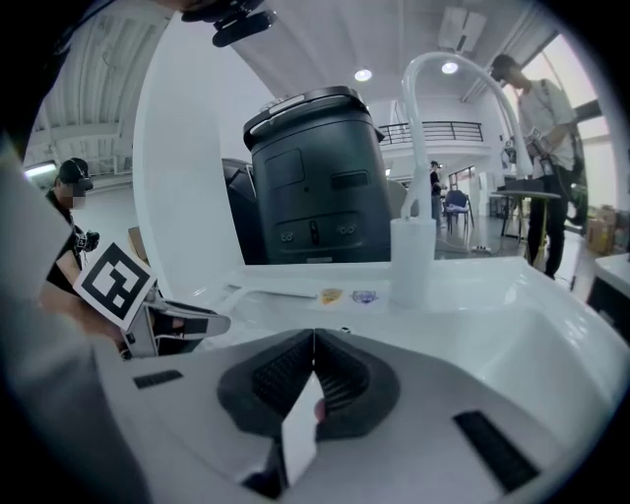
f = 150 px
Can you tell me whether point (418, 175) or point (327, 251) is closer to the camera?
=> Point (418, 175), by the look of it.
Which is at a greater distance from the camera, point (399, 201) or point (418, 263)?
=> Probably point (399, 201).
Could you estimate how far point (354, 145) is from the camera?
=> Estimated at 0.410 m.
How much extra depth does point (250, 201) have over point (425, 307)?
=> Just about 0.672 m.
